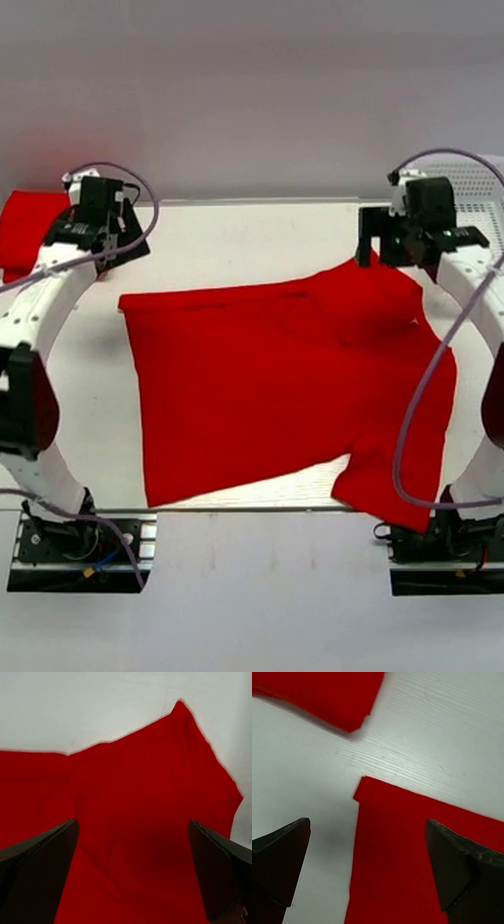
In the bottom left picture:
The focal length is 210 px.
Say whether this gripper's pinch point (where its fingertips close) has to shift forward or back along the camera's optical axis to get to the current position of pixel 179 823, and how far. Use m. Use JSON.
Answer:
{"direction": "forward", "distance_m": 0.140}

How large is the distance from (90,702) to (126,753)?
0.309ft

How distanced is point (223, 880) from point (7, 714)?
37.6cm

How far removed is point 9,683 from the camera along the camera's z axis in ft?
1.09

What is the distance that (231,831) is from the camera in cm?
28.1

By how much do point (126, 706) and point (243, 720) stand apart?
167mm

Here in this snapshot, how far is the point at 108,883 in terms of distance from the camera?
31.4 centimetres

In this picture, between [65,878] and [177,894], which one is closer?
[65,878]

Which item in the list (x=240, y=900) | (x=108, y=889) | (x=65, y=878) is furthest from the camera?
(x=108, y=889)

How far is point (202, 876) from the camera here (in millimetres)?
113

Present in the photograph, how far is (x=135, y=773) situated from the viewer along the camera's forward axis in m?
0.30

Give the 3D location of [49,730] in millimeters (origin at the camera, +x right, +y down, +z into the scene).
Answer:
(-117, -103, 323)

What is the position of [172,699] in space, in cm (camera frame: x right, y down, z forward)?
(6.5, -13.9, 28.9)

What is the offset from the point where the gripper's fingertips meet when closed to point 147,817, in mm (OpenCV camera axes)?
(27, 10, 149)

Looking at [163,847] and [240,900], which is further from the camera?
[163,847]

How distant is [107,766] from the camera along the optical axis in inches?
11.95

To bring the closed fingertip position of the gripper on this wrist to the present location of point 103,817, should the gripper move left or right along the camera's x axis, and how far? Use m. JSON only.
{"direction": "left", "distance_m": 0.038}

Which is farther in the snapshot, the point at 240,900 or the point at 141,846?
the point at 141,846

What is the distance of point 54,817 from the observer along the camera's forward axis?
1.063 ft

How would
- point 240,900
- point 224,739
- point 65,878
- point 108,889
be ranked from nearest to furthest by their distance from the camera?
1. point 240,900
2. point 65,878
3. point 224,739
4. point 108,889

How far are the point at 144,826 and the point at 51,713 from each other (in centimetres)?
22.1

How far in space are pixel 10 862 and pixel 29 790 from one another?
0.28 meters

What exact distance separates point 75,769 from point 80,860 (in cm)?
14.0

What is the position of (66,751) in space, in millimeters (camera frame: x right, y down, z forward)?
(-91, -70, 320)

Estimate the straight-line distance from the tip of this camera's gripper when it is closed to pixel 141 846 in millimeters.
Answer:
162

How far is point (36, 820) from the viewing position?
12.98 inches

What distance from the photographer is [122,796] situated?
302 mm
